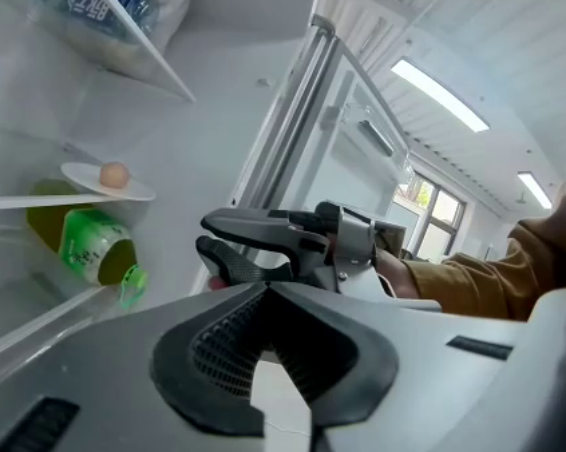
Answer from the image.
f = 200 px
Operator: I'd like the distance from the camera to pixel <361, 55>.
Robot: Around 1.656m
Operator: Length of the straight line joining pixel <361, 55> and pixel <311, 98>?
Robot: Around 2.242m
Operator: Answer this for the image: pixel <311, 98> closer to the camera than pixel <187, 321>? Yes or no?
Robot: No
